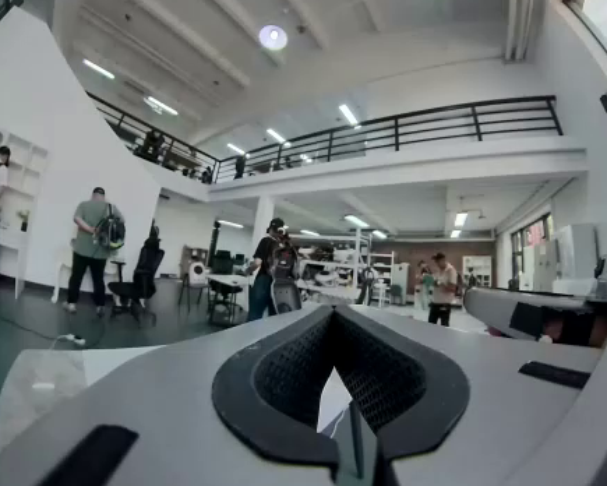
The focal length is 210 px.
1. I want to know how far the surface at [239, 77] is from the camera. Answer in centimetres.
479.8
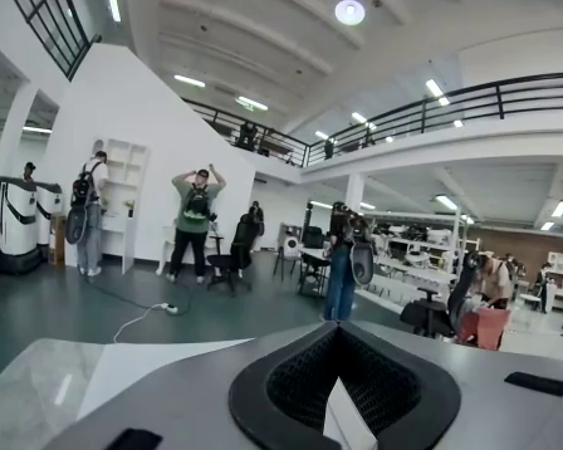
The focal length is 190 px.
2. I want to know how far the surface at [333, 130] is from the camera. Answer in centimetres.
735.3
